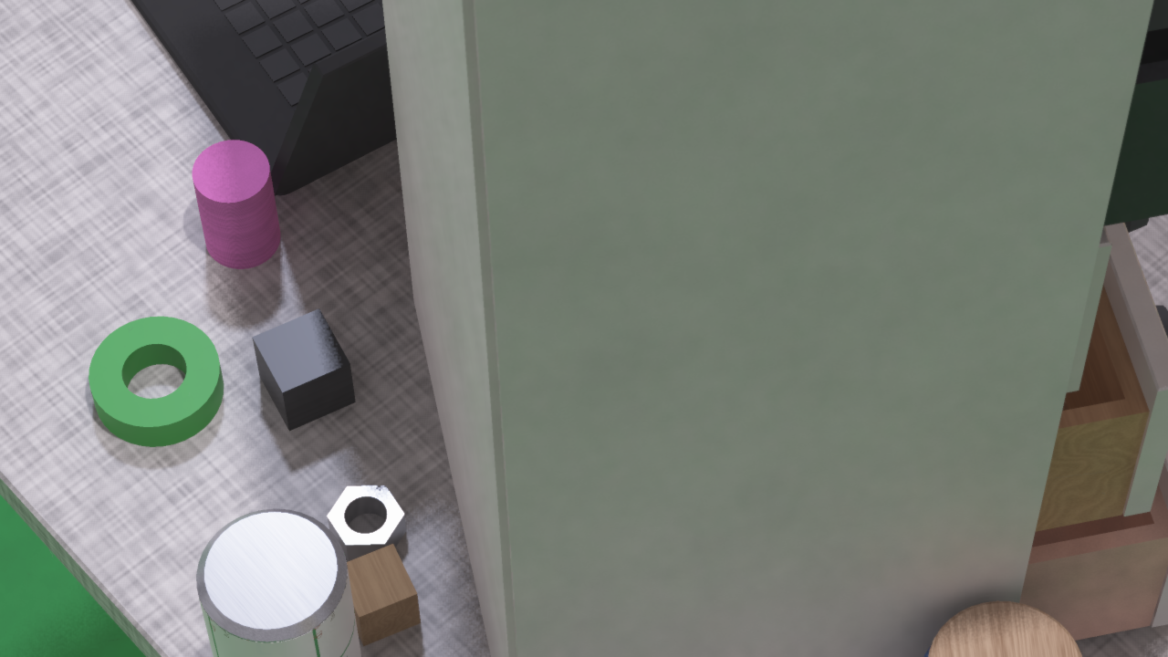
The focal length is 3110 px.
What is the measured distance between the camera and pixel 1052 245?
114.2 cm

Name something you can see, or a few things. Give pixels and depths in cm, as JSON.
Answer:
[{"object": "block", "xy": [382, 595], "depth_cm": 145.5}]

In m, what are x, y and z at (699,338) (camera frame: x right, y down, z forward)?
(0.042, 0.004, 1.144)

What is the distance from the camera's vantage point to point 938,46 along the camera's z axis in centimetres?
102.5

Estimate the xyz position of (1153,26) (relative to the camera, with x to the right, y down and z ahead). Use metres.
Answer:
(0.195, -0.103, 1.065)

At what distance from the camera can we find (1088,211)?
1127 millimetres

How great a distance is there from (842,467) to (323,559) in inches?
9.81

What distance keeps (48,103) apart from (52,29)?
0.050 m

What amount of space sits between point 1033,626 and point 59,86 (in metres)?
0.620

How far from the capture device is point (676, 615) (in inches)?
52.13

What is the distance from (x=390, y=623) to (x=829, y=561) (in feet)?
0.827

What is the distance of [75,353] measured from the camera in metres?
1.565

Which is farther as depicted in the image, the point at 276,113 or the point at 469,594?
the point at 276,113

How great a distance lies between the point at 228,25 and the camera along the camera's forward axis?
1.663 metres

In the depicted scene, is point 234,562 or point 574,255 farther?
point 234,562

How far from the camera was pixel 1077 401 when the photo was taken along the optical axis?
4.505ft

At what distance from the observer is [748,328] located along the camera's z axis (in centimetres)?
114.5

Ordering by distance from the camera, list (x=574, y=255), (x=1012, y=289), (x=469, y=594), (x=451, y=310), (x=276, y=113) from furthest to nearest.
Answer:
(x=276, y=113)
(x=469, y=594)
(x=451, y=310)
(x=1012, y=289)
(x=574, y=255)
